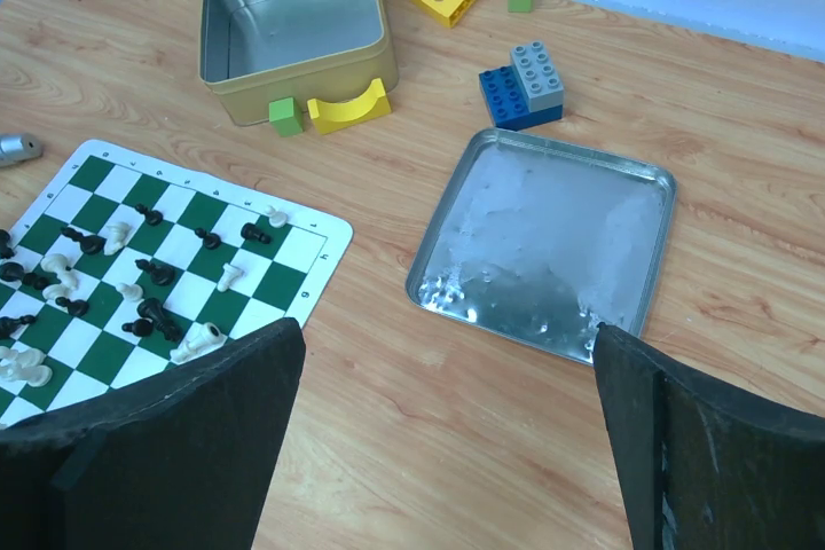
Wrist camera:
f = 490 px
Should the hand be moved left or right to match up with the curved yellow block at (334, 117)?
left

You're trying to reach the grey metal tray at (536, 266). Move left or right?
right

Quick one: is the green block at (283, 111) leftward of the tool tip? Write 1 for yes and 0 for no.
1

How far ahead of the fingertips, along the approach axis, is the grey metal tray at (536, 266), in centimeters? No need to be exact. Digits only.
18

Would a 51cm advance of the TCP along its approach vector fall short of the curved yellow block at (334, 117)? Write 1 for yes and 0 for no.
0

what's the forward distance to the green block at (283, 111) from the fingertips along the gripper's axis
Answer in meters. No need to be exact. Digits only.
0.34

